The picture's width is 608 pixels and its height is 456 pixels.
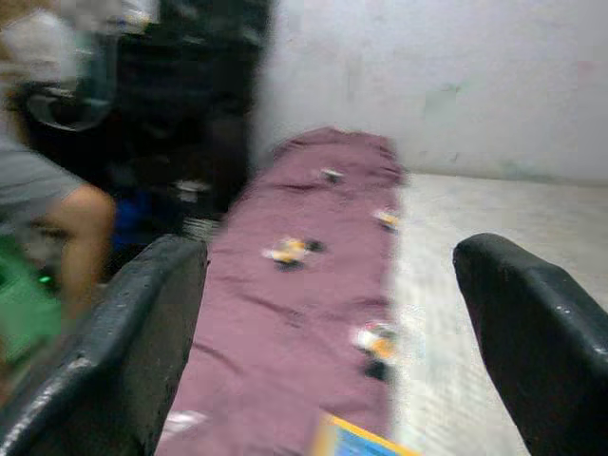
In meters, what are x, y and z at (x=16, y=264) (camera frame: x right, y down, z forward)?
(-0.751, 0.108, 1.012)

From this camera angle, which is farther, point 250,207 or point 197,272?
point 250,207

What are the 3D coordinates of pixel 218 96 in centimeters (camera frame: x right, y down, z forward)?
(-24.0, -36.3, 110.4)

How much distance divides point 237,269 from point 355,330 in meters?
0.30

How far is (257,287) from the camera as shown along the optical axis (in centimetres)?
75.4

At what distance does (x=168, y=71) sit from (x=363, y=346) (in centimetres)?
90.3

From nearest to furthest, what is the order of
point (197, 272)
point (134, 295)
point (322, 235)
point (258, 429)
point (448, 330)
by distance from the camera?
point (134, 295), point (197, 272), point (258, 429), point (448, 330), point (322, 235)

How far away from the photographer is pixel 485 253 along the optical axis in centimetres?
9.0

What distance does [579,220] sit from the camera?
3.373ft

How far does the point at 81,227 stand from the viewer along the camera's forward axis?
982mm

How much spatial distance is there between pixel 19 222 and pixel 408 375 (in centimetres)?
95.1

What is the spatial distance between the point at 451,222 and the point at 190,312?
40.03 inches

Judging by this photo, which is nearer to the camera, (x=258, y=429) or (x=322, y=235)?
(x=258, y=429)

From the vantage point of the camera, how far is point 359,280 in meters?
0.76

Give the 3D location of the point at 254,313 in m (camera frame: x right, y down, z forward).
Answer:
(-0.086, 0.160, 0.679)

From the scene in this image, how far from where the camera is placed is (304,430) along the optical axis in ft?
1.53

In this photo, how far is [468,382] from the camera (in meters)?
0.57

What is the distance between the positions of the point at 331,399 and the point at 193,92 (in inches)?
35.15

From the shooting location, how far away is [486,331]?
89mm

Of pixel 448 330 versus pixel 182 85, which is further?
pixel 182 85

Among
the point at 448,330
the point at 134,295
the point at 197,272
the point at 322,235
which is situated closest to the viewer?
the point at 134,295

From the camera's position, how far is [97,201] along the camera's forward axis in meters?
0.99

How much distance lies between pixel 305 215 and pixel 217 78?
0.46 metres
